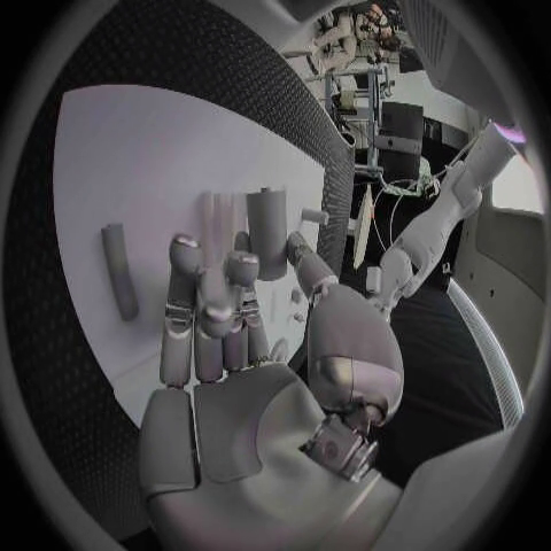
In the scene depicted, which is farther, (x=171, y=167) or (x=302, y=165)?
(x=302, y=165)

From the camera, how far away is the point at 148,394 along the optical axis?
0.104 metres

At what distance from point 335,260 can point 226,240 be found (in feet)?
1.598

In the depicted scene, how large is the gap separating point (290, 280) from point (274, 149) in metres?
0.169

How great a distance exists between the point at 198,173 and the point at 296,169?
0.156 meters

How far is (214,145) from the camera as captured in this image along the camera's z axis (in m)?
0.109

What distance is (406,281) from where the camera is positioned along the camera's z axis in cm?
27.5

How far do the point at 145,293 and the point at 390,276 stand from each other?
0.440 meters

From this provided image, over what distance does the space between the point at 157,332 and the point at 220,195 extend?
0.110 metres

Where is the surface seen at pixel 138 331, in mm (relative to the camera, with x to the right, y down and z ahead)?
(-108, 37, 93)

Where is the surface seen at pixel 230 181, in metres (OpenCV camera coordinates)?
(-0.039, -0.070, 0.132)

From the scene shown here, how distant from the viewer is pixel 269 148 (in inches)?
6.21

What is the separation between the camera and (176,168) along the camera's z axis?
0.300ft

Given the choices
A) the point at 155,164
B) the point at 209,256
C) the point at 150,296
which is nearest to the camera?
the point at 155,164

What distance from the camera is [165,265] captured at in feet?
0.344

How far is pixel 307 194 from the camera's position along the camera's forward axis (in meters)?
0.252

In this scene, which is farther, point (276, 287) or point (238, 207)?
point (276, 287)

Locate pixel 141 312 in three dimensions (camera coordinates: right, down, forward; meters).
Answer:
(-0.102, 0.024, 0.094)

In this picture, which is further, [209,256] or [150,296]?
[209,256]

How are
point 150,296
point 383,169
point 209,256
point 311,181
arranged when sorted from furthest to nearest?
point 383,169, point 311,181, point 209,256, point 150,296

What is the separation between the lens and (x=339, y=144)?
13.72 inches

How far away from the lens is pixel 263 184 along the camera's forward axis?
0.543 ft
